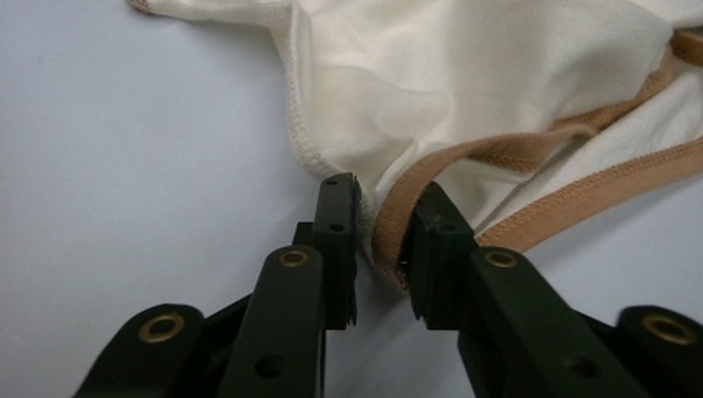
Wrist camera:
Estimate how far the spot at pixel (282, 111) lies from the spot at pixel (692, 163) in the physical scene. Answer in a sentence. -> The straight-line distance between the spot at pixel (692, 163) and the spot at pixel (282, 111) is 13.0 cm.
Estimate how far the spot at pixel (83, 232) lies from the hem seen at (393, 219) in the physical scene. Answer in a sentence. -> The straight-line distance between the hem seen at (393, 219) and the spot at pixel (83, 232) is 9.7 cm.
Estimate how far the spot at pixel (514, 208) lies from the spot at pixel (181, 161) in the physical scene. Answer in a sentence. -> The straight-line distance between the spot at pixel (181, 161) and the spot at pixel (514, 208) is 10.8 cm.
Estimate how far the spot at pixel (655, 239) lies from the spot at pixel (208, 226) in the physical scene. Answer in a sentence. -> The straight-line distance between the spot at pixel (208, 226) and the spot at pixel (655, 239) is 14.0 cm.
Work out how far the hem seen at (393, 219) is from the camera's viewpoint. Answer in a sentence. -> The depth of the hem seen at (393, 219) is 9.1 cm.
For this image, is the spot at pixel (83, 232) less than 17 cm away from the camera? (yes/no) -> yes
